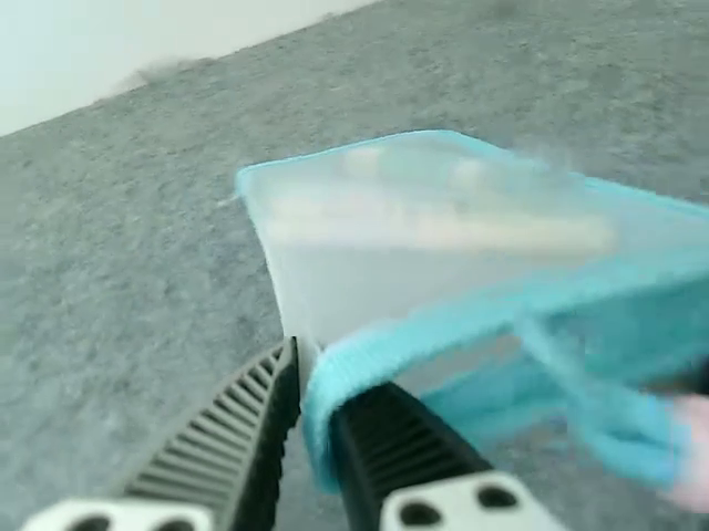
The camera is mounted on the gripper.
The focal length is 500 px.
Is it the case that the spot at pixel (324, 44) lies farther from the camera than the spot at pixel (28, 266)? (yes/no)
Yes.
Tell me the distance between the camera and the spot at pixel (633, 363). No need to be exact. Reply in plain English.
14 cm, roughly.
Next, the distance between the spot at pixel (633, 363) and the spot at pixel (434, 441). No need to be exact. Reply in plain English.
Around 8 cm, point to point.
the spot at pixel (434, 441) or the spot at pixel (312, 159) nearer to camera
Reply in plain English.
The spot at pixel (434, 441), by the look of it.
